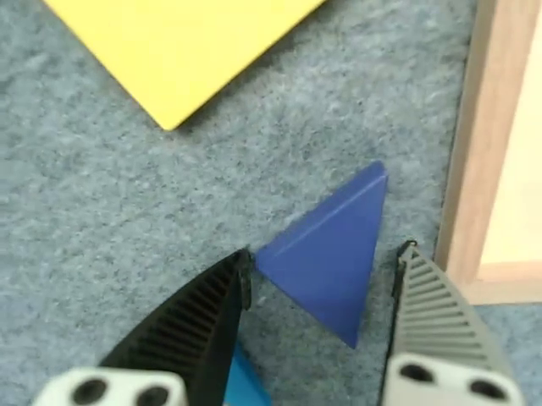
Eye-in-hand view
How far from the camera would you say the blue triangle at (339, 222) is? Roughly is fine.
Roughly 0.11 metres.
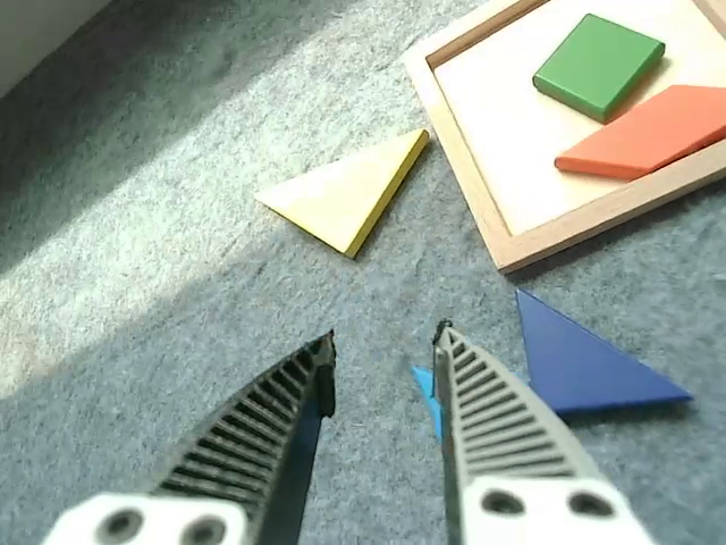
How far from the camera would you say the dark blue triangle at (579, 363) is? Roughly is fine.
Roughly 0.18 metres.
